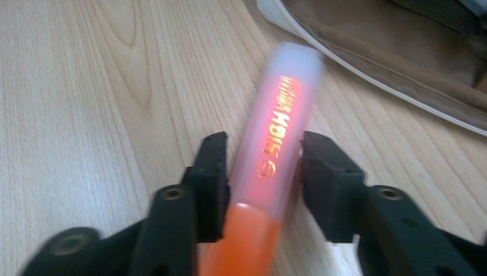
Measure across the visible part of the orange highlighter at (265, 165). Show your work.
Actual size ≈ 2.1 cm
Edges: (238, 156), (293, 174)
Size in pixels = √((293 − 238)² + (174 − 156)²) = 58 px
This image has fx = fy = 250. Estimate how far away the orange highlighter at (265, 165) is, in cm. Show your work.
Depth = focal length × actual size ÷ size in pixels = 250 × 2.1 ÷ 58 = 9.1 cm
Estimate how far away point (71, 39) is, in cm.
13.8
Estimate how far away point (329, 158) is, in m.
0.08
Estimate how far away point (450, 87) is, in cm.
11.7
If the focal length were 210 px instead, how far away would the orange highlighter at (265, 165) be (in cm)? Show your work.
Depth = focal length × actual size ÷ size in pixels = 210 × 2.1 ÷ 58 = 7.6 cm
